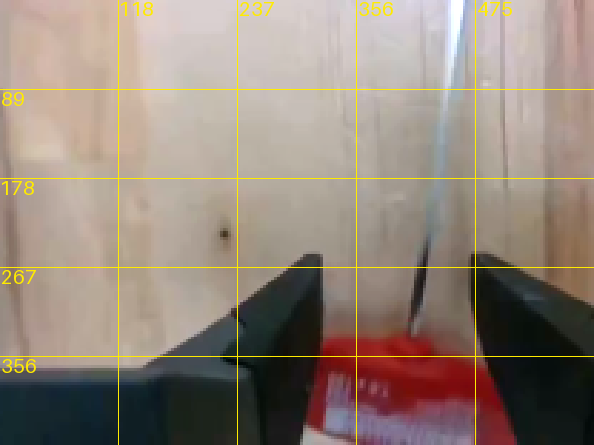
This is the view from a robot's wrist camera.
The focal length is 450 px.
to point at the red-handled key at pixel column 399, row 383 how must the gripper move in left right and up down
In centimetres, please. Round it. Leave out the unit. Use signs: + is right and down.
0, 2

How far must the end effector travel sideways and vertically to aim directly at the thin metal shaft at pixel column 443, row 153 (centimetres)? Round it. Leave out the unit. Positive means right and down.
1, -3

